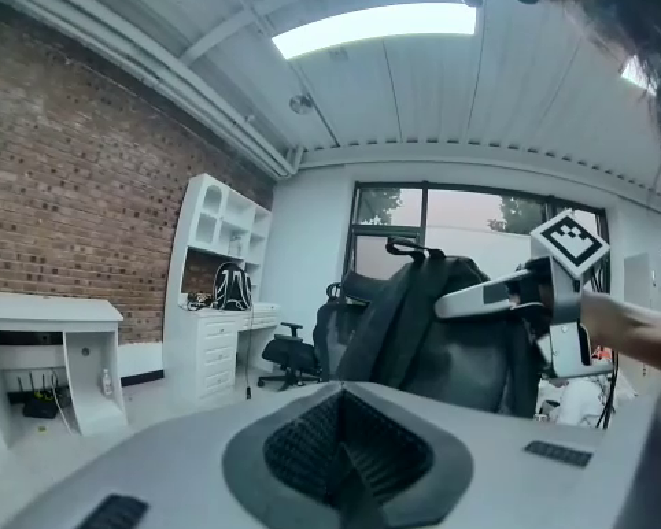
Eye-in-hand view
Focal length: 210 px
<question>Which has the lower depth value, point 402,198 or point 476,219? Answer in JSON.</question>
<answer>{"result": "point 476,219"}</answer>
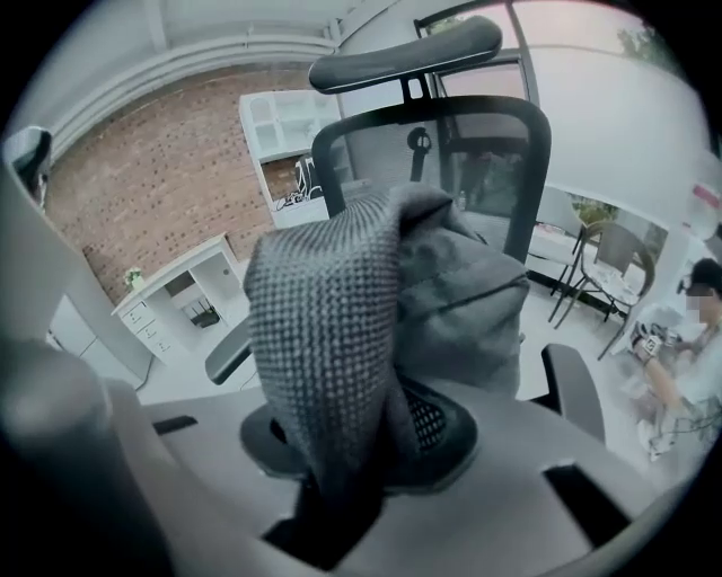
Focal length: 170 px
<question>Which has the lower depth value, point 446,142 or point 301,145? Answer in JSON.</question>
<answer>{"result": "point 446,142"}</answer>
